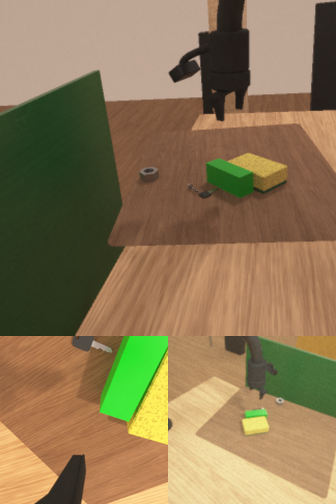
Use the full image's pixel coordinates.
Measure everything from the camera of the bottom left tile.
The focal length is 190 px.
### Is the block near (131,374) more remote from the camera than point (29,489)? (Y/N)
N.

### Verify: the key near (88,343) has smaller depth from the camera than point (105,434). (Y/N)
Y.

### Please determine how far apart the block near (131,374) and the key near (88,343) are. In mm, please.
Just about 67 millimeters.

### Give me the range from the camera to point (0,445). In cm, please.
Somewhere near 32.2 centimeters.

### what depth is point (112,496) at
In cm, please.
The camera is 36.5 centimeters from point (112,496).

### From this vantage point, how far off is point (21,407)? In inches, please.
11.0 inches or so.

